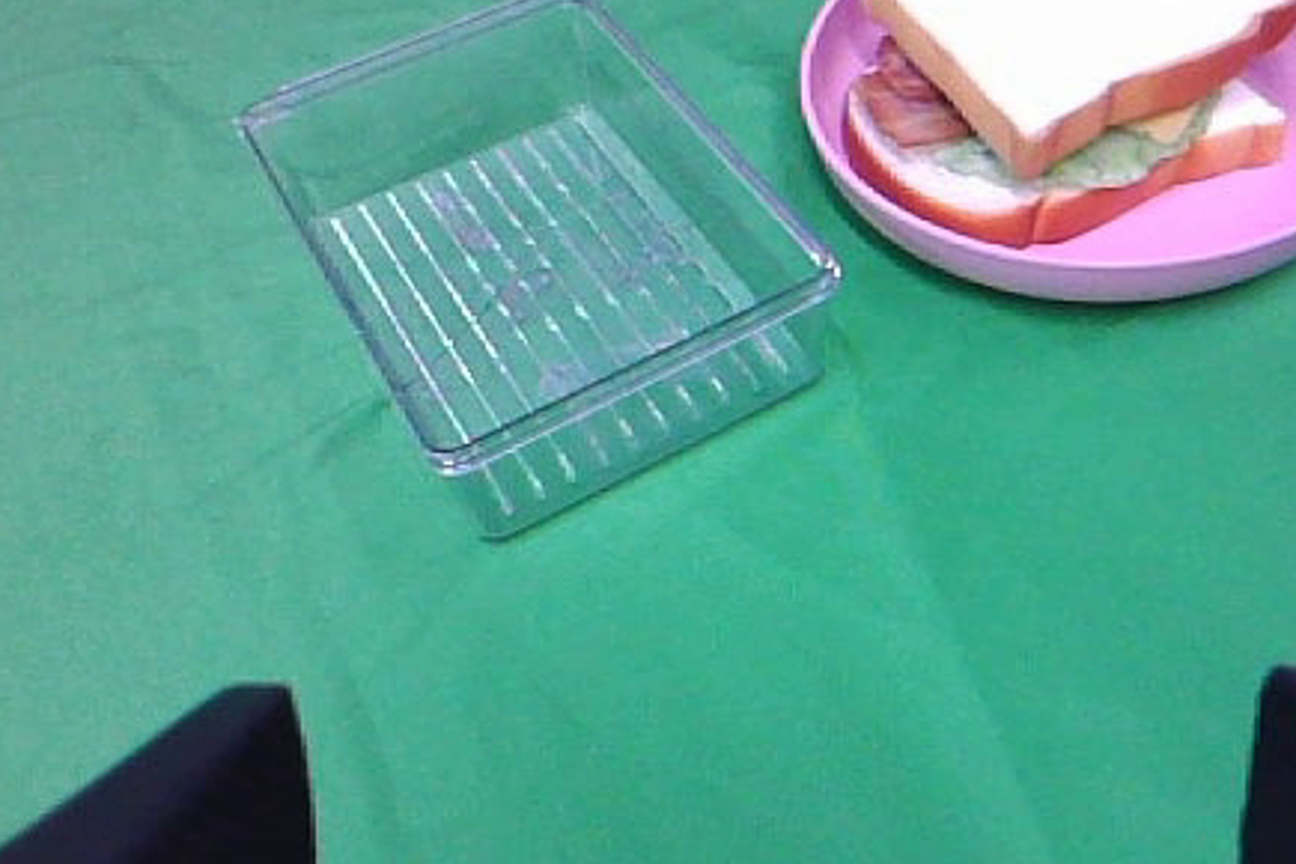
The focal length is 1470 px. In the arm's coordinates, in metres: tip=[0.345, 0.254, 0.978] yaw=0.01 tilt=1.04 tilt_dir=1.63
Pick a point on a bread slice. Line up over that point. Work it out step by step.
Bread slice: at (1097, 4)
Where the gripper would land: below the image
Error right in the image: about 0.098 m
Error up in the image: about 0.360 m
Image right, in the arm's axes = (cos(yaw), sin(yaw)) = (cos(0.01), sin(0.01)) = (1.000, 0.010)
Image up, in the arm's axes = (-sin(yaw), cos(yaw)) = (-0.010, 1.000)
Move = error right * image right + error up * image up = 0.098 * (1.000, 0.010) + 0.360 * (-0.010, 1.000) = (0.094, 0.361) m
Goal = tip + move = (0.345, 0.254) + (0.094, 0.361) = (0.439, 0.615) m
Length of the move = sqrt(0.094^2 + 0.361^2) = 0.373 m
Lined up to begin with (within 0.02 m)? 0.373 >= 0.02, so no
